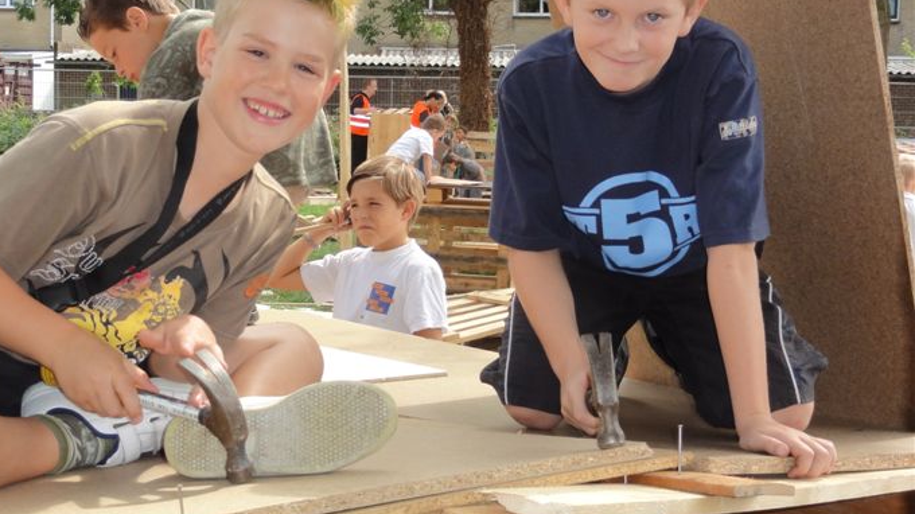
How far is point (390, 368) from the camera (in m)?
3.244
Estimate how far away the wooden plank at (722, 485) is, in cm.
204.1
